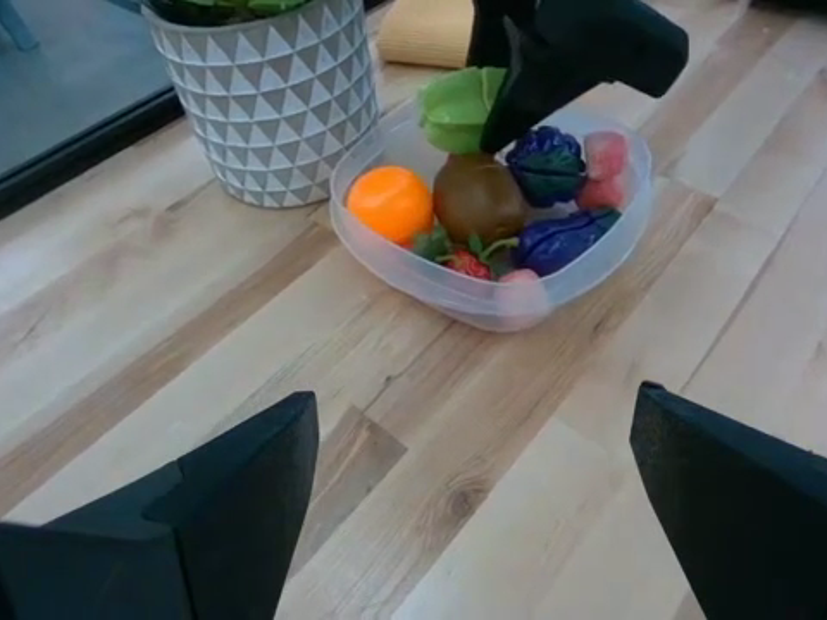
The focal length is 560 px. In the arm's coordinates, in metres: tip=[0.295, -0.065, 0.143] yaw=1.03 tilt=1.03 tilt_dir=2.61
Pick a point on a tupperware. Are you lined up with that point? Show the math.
Tupperware: at (452, 295)
Going straight down, the gripper lands at: (450, 599)
Offset right in the image ≈ 0.004 m
Offset up in the image ≈ 0.131 m
Image right, in the arm's axes = (cos(yaw), sin(yaw)) = (cos(1.03), sin(1.03)) = (0.515, 0.857)
Image up, in the arm's axes = (-sin(yaw), cos(yaw)) = (-0.857, 0.515)
Move = offset right × image right + offset up × image up = 0.004 × (0.515, 0.857) + 0.131 × (-0.857, 0.515) = (-0.110, 0.071) m
Target = tip + move = (0.295, -0.065) + (-0.110, 0.071) = (0.185, 0.006) m
Length of the move = √((-0.110)² + 0.071²) = 0.131 m
Lined up (within 0.02 m)? 0.131 ≥ 0.02, so no
